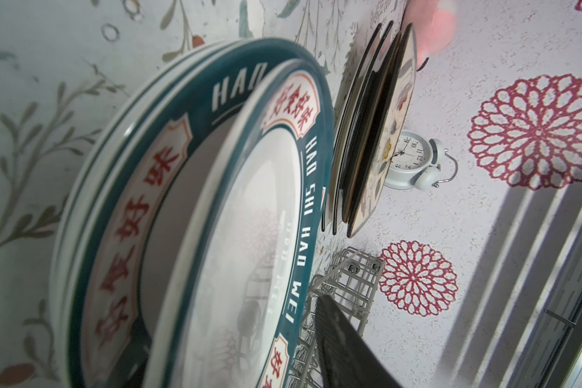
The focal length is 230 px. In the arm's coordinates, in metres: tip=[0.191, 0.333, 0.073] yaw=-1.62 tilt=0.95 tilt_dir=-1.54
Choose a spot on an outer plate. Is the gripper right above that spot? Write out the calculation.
Outer plate: pixel (108, 341)
Going straight down, the gripper lands at: (176, 252)
Gap right in the image ≈ -0.045 m
Gap up in the image ≈ 0.015 m, after correcting for the viewing angle (in raw pixels, the point is below the landing spot)
Image right, in the arm's axes = (cos(yaw), sin(yaw)) = (cos(-1.62), sin(-1.62)) = (-0.049, -0.999)
Image up, in the arm's axes = (-sin(yaw), cos(yaw)) = (0.999, -0.049)
Move = gap right · image right + gap up · image up = -0.045 · (-0.049, -0.999) + 0.015 · (0.999, -0.049) = (0.017, 0.044) m
Goal = tip + move = (0.191, 0.333) + (0.017, 0.044) = (0.208, 0.377) m
Length of the move = √(0.017² + 0.044²) = 0.047 m
Lined up (within 0.02 m)? 0.047 ≥ 0.02, so no
